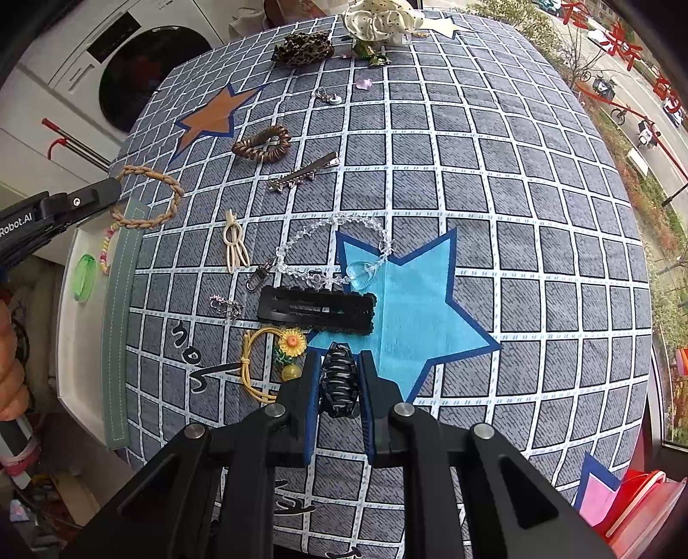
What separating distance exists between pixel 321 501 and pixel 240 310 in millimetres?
160

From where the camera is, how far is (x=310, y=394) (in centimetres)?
8.3

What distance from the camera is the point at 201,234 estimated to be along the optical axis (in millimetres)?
221

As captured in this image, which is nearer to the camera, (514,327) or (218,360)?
(514,327)

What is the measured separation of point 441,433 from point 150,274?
28.7 cm

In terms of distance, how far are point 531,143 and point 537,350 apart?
0.19 m

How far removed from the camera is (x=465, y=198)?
0.565ft

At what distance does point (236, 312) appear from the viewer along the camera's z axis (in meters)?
0.19

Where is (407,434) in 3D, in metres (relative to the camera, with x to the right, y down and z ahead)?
(0.020, 0.040, 0.066)

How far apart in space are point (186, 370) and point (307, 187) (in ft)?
0.61

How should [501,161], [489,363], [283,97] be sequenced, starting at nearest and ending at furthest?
[489,363], [501,161], [283,97]

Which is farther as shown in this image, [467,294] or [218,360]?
[218,360]

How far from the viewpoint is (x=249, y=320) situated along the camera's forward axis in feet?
0.63

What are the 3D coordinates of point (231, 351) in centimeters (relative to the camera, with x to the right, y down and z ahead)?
(-8.1, 4.5, 18.9)

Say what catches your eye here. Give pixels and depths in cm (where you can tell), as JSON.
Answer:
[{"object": "silver spiked clip", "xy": [301, 172], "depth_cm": 20.1}, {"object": "brown coil hair tie", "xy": [262, 144]}, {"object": "sunflower cord tie", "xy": [275, 353]}, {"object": "cream clip", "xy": [234, 241], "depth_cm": 20.5}, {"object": "blue star", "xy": [413, 301], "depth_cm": 16.9}, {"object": "crystal bead bracelet", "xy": [340, 250]}]

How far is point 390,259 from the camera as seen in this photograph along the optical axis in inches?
6.98

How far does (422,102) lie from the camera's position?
0.20m

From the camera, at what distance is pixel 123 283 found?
0.22 metres
